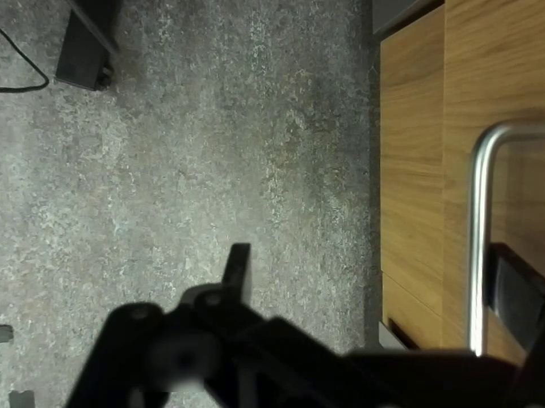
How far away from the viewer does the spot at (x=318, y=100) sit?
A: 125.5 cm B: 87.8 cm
B
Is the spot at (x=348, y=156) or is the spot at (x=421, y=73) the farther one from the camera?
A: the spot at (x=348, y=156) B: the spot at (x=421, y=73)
A
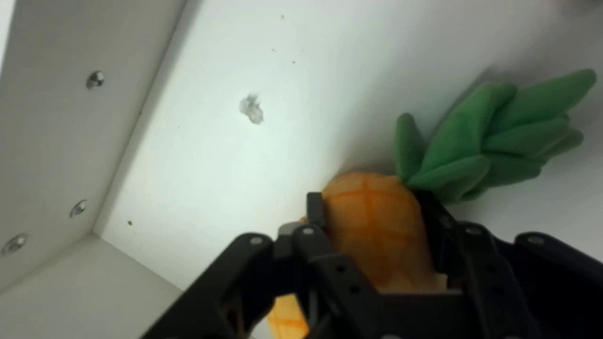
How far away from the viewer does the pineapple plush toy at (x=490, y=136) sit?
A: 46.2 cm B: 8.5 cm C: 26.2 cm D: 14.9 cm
D
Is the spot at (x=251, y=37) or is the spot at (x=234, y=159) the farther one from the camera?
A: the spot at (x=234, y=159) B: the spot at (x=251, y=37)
A
